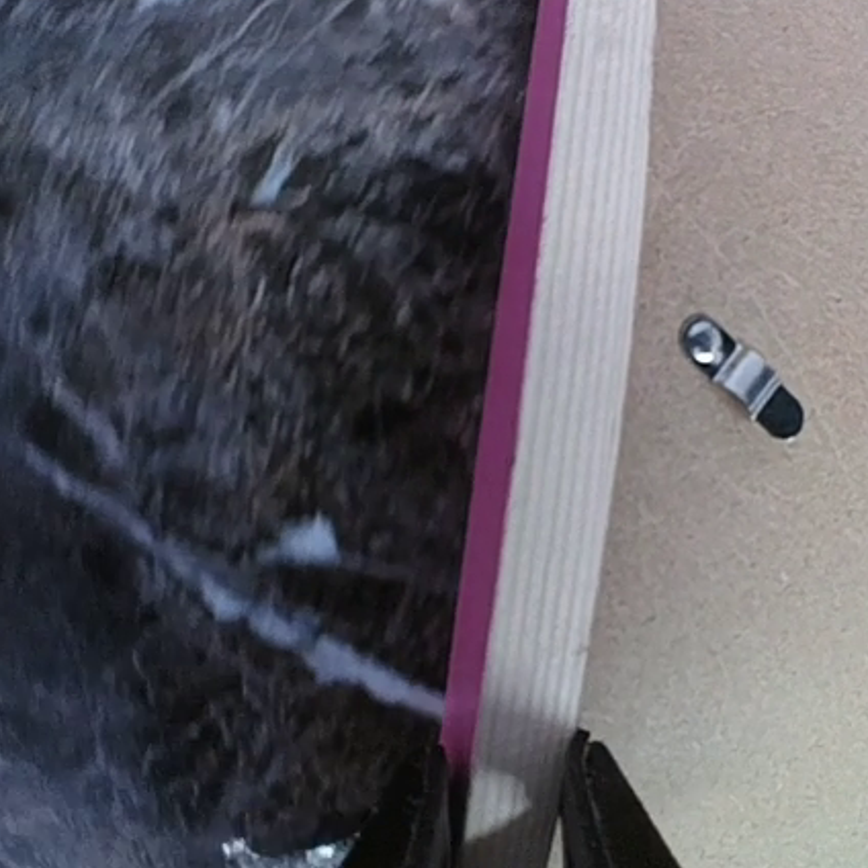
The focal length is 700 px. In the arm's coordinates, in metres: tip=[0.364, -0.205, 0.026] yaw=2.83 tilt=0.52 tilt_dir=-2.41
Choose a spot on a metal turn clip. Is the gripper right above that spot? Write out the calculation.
Metal turn clip: at (719, 357)
Going straight down, the gripper lands at: (487, 744)
Error right in the picture ~ 0.041 m
Error up in the picture ~ 0.062 m
Picture right, in the arm's axes = (cos(yaw), sin(yaw)) = (cos(2.83), sin(2.83)) = (-0.952, 0.307)
Picture up, in the arm's axes = (-sin(yaw), cos(yaw)) = (-0.307, -0.952)
Move = error right * picture right + error up * picture up = 0.041 * (-0.952, 0.307) + 0.062 * (-0.307, -0.952) = (-0.058, -0.046) m
Goal = tip + move = (0.364, -0.205) + (-0.058, -0.046) = (0.306, -0.251) m
Distance to move = sqrt((-0.058)**2 + (-0.046)**2) = 0.074 m
Lined up (within 0.02 m)? 0.074 >= 0.02, so no
